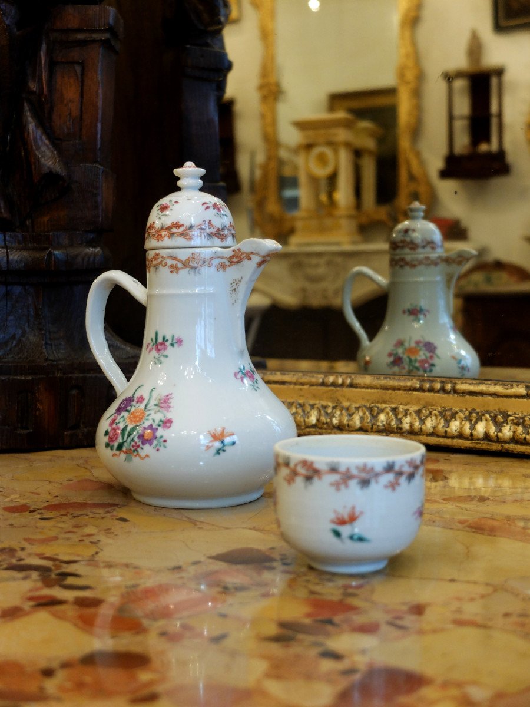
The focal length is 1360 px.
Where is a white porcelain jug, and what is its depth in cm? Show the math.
Position in the image: (191, 363)
Opposite edges: (188, 162), (191, 508)
Size in pixels = √((191 − 188)² + (508 − 162)²) = 346 px
Physical size ≈ 20.4 cm
Depth = focal length × physical size ÷ size in pixels = 1360 × 20.4 ÷ 346 = 80.2 cm
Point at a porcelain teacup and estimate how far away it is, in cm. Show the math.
Position in the image: (349, 498)
Opposite edges: (274, 497), (423, 498)
Size in pixels = √((423 − 274)² + (498 − 497)²) = 149 px
Physical size ≈ 7.2 cm
Depth = focal length × physical size ÷ size in pixels = 1360 × 7.2 ÷ 149 = 65.7 cm
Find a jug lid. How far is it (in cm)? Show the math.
Position in the image: (189, 216)
Opposite edges: (147, 223), (229, 211)
Size in pixels = √((229 − 147)² + (223 − 211)²) = 83 px
Physical size ≈ 4.9 cm
Depth = focal length × physical size ÷ size in pixels = 1360 × 4.9 ÷ 83 = 80.3 cm
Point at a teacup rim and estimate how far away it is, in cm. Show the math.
Position in the image: (347, 440)
Opposite edges: (274, 446), (425, 449)
Size in pixels = √((425 − 274)² + (449 − 446)²) = 151 px
Physical size ≈ 7.8 cm
Depth = focal length × physical size ÷ size in pixels = 1360 × 7.8 ÷ 151 = 70.3 cm
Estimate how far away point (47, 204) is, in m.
0.988
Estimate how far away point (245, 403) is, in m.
0.801
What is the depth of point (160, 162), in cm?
117.8
